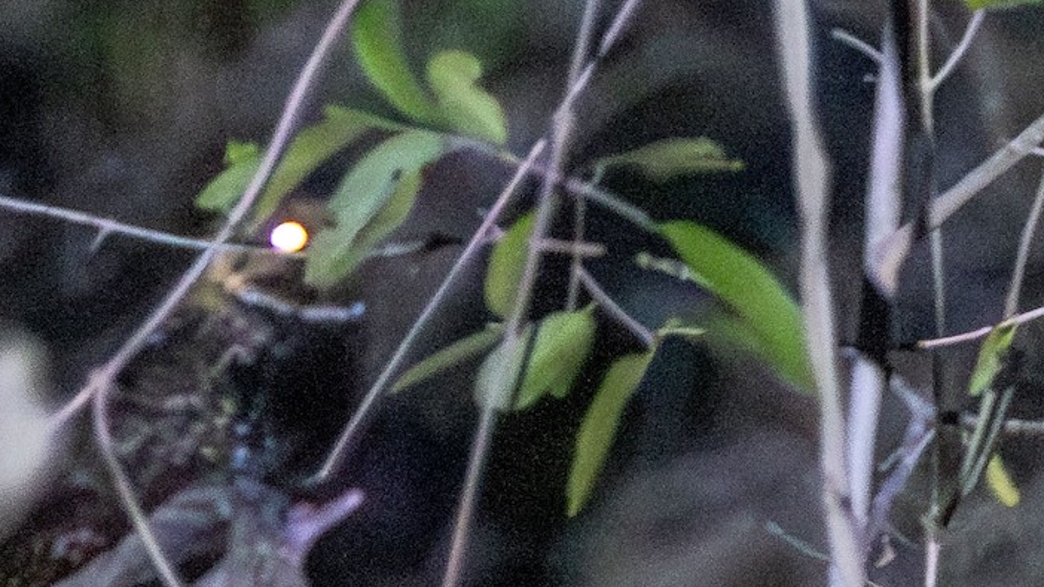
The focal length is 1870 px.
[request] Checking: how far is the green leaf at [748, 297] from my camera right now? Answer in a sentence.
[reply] Looking through the camera, the green leaf at [748, 297] is about 0.565 metres away.
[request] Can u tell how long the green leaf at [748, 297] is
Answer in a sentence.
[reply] The estimate for the length of the green leaf at [748, 297] is 0.064 metres.
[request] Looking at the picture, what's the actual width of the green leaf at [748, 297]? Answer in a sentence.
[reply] The real-world width of the green leaf at [748, 297] is close to 0.017 metres.
